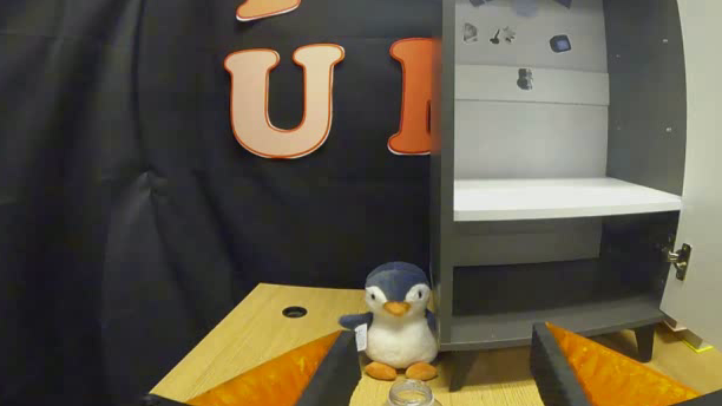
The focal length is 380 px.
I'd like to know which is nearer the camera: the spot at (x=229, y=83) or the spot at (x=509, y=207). The spot at (x=509, y=207).
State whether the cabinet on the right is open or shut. open
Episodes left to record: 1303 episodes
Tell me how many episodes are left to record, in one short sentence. There are 1303 episodes left to record.
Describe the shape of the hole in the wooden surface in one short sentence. The hole is round, appearing as an oval from this angle.
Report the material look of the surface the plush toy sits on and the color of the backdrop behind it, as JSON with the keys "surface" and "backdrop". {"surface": "light wood", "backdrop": "black"}
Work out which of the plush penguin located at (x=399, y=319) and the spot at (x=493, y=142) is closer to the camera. The plush penguin located at (x=399, y=319).
